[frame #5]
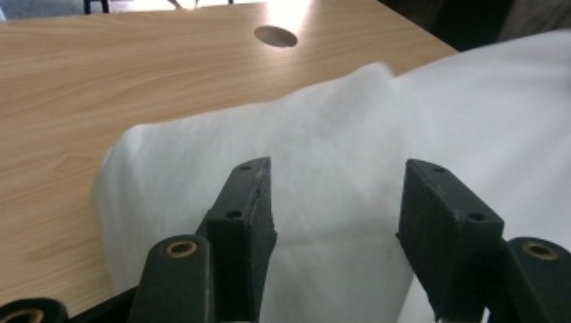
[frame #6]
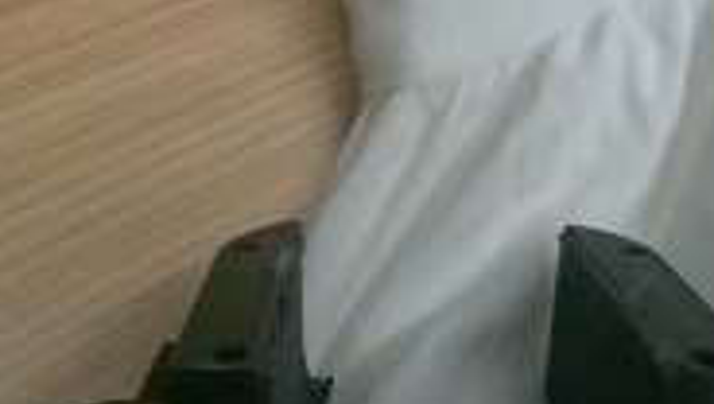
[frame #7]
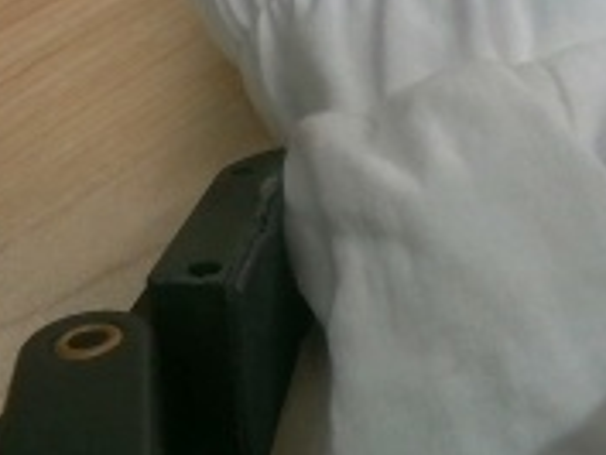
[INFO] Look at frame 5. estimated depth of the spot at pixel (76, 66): 31.4 cm
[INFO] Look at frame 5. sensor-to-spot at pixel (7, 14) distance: 150.3 cm
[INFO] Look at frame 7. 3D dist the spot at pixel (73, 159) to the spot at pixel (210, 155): 2.1 cm
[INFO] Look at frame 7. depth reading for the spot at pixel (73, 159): 12.0 cm
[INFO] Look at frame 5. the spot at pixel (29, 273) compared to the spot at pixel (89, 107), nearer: the spot at pixel (29, 273)
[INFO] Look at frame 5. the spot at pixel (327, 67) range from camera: 39.5 cm
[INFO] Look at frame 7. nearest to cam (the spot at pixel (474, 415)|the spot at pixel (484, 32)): the spot at pixel (474, 415)
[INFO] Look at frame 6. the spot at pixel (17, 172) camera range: 11.7 cm
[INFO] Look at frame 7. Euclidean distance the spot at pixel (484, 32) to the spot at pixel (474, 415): 4.8 cm
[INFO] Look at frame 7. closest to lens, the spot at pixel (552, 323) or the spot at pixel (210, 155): the spot at pixel (552, 323)
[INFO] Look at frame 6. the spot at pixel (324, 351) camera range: 9.7 cm
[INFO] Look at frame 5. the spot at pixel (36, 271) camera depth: 18.5 cm
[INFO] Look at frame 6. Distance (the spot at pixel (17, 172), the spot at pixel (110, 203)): 1.3 cm
